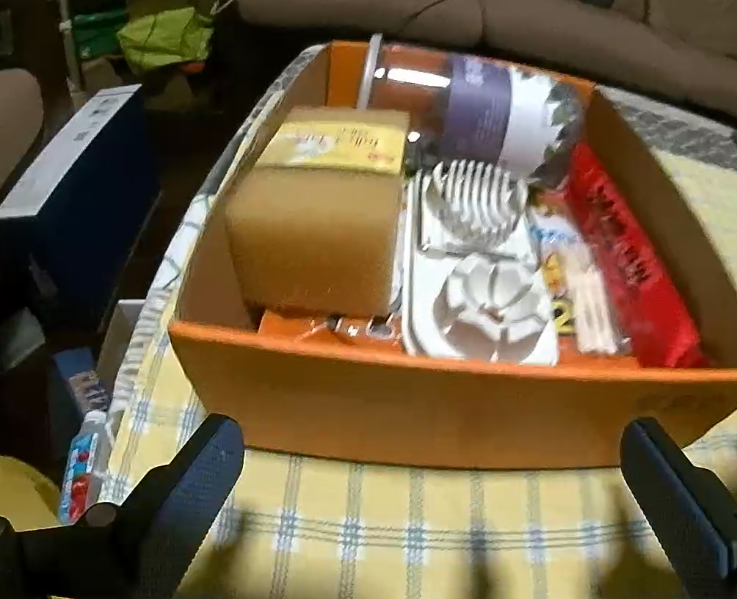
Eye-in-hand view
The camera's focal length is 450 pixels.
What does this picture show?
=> An orange box holding a jar, a brown carton, a white slicer and some packets sits on a yellow checked tablecloth, with a gripper's two black fingers in front of it.
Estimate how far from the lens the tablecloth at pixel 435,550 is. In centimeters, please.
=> 17.4 cm
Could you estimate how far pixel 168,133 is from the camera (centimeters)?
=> 112.6 cm
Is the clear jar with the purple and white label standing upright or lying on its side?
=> It is lying on its side.
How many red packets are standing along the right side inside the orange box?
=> There is one red packet.
